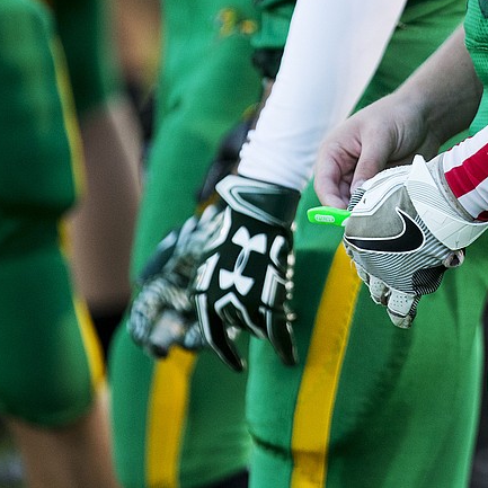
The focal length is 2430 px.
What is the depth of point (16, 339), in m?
2.52
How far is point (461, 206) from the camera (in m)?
1.69
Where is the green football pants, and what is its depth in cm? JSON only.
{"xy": [185, 143], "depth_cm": 223.8}
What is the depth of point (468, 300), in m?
2.03
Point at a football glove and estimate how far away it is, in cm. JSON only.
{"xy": [246, 267], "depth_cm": 189.4}
